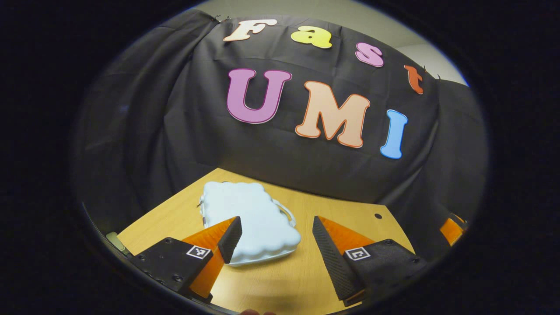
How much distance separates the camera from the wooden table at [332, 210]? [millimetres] Approx. 617 mm
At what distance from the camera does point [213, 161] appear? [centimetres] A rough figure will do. Approx. 76 cm
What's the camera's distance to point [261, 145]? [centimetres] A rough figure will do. Approx. 67 cm
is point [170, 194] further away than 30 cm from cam Yep
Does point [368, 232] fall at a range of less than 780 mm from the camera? Yep
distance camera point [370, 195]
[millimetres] Approx. 680 mm
